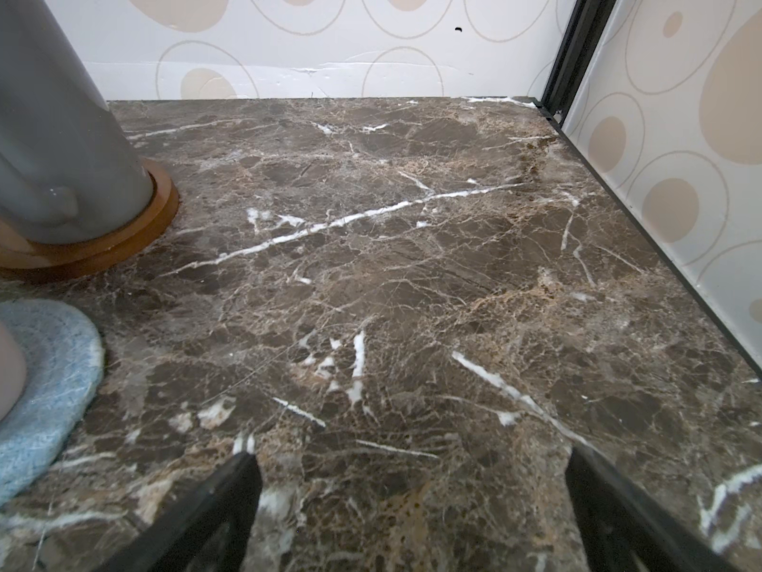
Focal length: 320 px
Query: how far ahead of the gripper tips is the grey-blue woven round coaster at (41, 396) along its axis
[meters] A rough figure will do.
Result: Around 0.05 meters to go.
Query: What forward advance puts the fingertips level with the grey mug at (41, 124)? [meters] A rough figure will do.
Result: Something like 0.11 meters.
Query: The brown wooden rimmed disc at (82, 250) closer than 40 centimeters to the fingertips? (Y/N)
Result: Y
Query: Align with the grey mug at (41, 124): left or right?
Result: I'd say left.
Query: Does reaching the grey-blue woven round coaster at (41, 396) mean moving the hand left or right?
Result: Left, no doubt.
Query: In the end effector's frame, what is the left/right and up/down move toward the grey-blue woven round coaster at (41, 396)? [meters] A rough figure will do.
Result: Move 0.17 meters left and 0.02 meters down.
